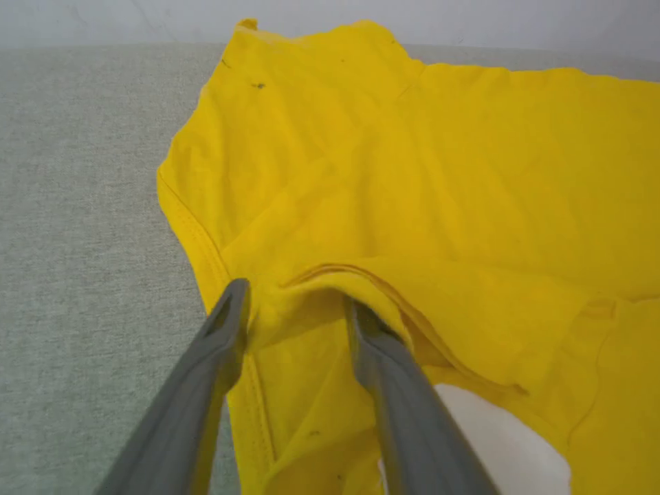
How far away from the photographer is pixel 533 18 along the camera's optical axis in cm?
43.6

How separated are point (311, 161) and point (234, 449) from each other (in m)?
0.138

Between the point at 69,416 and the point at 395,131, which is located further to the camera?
the point at 395,131

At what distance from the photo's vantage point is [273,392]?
11.8cm

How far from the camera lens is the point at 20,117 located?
17.8 centimetres

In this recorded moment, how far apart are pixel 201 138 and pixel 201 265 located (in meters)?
0.079

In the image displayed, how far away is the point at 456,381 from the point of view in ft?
0.415

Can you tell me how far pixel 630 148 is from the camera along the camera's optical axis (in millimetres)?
235

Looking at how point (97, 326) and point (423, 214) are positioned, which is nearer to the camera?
point (97, 326)

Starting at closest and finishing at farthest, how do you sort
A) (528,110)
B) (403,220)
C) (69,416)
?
(69,416), (403,220), (528,110)

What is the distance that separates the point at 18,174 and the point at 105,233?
6.4cm

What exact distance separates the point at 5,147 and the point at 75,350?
5.13 inches

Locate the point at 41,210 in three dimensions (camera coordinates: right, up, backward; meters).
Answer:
(-0.134, 0.018, -0.145)

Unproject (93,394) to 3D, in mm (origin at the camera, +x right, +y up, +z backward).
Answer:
(-83, -52, -109)

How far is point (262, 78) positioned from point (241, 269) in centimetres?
14.0

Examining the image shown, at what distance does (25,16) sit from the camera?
0.314m

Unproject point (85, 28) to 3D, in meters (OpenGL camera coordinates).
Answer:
(-0.259, 0.233, -0.338)

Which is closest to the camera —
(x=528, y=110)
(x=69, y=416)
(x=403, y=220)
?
(x=69, y=416)

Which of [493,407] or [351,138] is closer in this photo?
[493,407]

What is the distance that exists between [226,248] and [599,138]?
256mm

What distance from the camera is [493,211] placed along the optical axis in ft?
0.597

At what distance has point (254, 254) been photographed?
0.478 ft

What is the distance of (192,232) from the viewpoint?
143 millimetres
